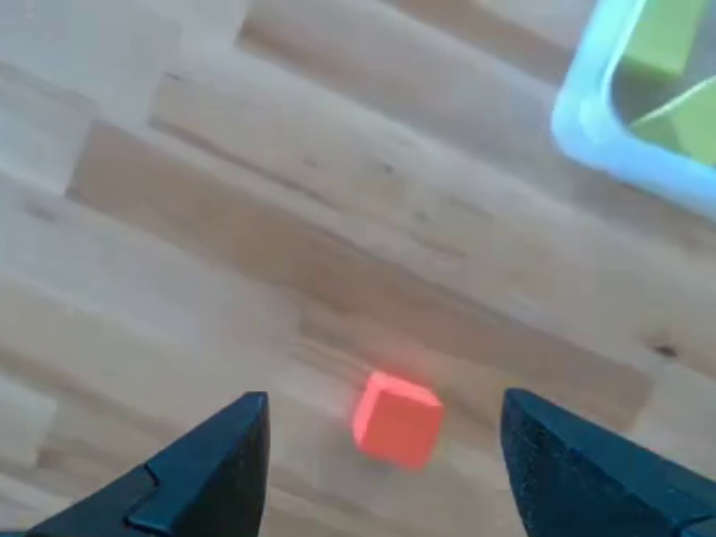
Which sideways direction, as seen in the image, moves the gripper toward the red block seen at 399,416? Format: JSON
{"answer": "right"}

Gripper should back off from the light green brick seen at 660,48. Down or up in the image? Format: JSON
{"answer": "down"}

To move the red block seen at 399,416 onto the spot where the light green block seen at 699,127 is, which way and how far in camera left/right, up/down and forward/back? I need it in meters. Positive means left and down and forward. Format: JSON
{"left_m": -0.124, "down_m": -0.121, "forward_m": -0.007}

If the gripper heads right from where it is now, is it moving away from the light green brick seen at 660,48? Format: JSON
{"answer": false}

